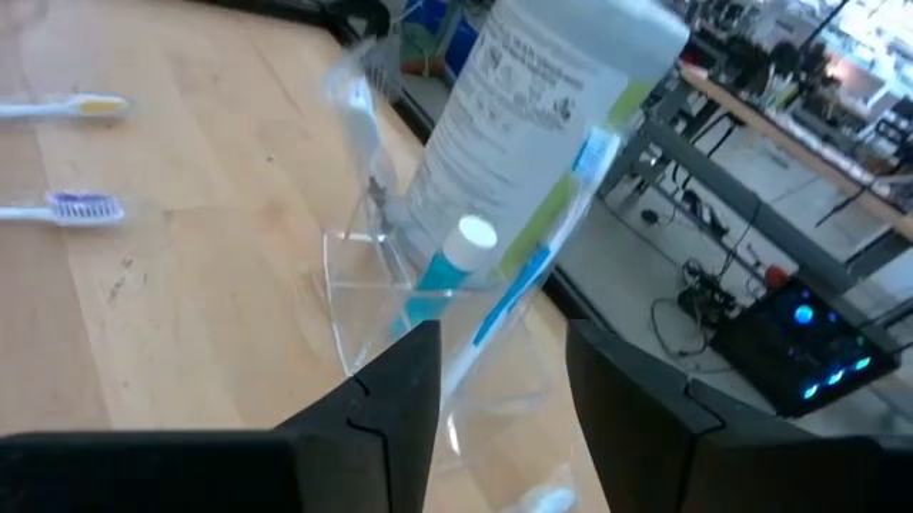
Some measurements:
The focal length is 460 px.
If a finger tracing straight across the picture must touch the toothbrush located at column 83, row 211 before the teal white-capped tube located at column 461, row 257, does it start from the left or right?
left
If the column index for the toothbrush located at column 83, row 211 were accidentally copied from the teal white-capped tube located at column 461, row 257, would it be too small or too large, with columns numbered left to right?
too large
